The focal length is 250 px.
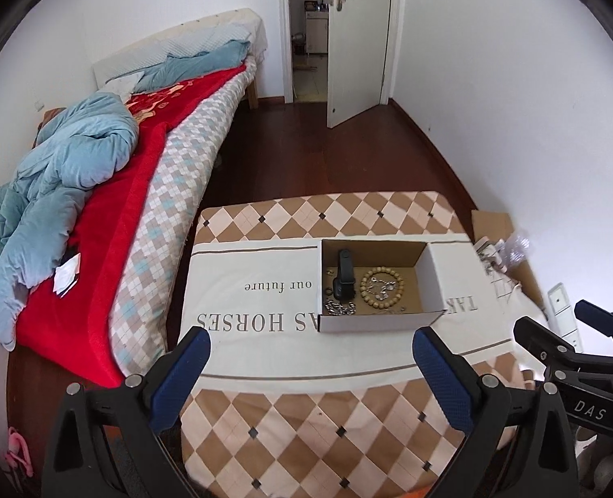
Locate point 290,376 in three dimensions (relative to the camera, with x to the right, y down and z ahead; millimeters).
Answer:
(-23, 179, 316)

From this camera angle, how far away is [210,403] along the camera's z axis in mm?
288

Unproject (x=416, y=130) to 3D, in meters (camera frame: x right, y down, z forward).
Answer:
(0.807, -0.881, 1.563)

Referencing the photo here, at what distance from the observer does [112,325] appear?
32.1 cm

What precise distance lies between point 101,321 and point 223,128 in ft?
2.628

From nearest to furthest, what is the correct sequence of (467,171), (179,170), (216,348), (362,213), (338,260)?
(216,348)
(338,260)
(362,213)
(179,170)
(467,171)

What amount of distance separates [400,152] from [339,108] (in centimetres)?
53.1

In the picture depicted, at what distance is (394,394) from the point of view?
29.3 cm

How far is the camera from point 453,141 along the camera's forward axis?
114.4cm

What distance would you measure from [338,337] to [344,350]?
2.2 cm

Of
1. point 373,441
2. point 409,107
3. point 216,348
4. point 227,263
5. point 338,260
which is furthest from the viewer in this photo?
point 409,107

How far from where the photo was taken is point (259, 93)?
1.844 meters

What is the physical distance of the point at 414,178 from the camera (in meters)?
1.274

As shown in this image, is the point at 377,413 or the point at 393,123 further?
the point at 393,123

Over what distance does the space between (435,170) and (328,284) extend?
1.317m

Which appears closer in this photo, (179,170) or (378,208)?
(378,208)

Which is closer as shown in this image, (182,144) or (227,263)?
(227,263)

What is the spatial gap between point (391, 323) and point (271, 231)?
0.898ft

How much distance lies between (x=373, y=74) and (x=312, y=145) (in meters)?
0.920

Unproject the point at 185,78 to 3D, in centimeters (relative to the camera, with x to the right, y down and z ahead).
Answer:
(-80.6, -113.4, 121.9)

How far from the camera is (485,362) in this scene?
30.3cm

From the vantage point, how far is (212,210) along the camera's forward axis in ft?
1.683

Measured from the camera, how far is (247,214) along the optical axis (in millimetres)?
498
